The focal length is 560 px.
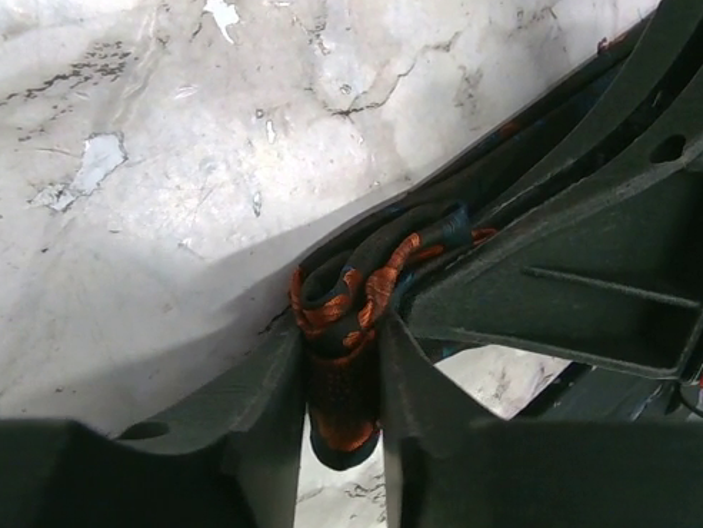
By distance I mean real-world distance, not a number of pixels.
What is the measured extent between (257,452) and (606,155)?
0.427ft

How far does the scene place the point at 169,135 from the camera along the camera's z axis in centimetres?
11.9

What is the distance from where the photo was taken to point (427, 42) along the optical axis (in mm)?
162

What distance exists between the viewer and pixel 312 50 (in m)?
0.137

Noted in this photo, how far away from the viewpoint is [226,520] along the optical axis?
6.0 centimetres

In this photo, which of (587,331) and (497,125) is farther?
(497,125)

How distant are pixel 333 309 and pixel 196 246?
35 mm

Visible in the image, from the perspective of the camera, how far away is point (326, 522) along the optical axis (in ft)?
0.587

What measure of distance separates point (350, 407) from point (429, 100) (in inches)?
3.63

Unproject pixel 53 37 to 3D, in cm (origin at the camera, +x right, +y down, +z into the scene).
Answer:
(-5.4, -4.1, 10.2)

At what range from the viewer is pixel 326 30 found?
0.139 m

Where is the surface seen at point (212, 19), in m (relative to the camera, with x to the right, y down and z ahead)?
(-0.030, -0.053, 0.120)

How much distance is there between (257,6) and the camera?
0.126m

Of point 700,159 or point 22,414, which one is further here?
point 700,159

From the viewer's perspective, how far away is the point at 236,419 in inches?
3.13

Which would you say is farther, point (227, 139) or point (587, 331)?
point (587, 331)

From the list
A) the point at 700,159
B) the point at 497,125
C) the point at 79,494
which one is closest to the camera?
the point at 79,494

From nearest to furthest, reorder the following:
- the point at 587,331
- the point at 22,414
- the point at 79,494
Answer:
the point at 79,494 < the point at 22,414 < the point at 587,331

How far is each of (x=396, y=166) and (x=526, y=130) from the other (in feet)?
0.199

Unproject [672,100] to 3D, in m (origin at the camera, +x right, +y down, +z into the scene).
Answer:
(0.090, -0.046, 0.152)

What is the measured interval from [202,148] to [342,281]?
0.044 meters

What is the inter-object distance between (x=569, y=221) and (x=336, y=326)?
0.214ft

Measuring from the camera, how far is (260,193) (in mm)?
137
